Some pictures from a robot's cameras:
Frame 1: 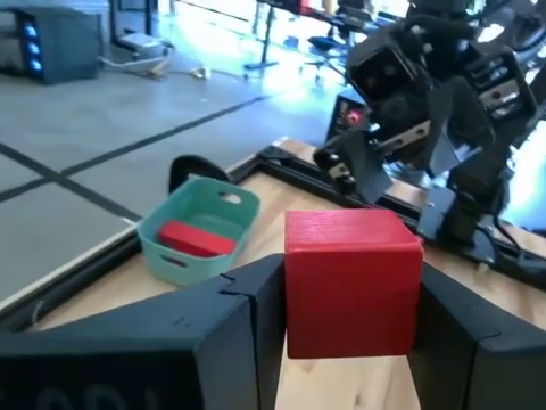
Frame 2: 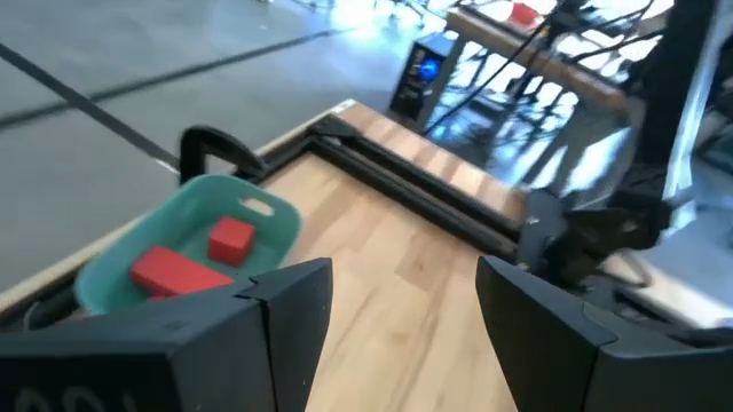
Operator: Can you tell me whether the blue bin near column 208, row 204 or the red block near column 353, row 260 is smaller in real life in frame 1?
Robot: the red block
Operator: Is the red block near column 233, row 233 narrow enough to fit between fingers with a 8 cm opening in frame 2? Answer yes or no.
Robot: yes
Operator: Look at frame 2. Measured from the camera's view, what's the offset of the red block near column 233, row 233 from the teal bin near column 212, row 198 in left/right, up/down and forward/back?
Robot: 2.2 cm right, then 3.1 cm down, then 0.8 cm back
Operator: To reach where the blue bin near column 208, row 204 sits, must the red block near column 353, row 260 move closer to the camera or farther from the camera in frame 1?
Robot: farther
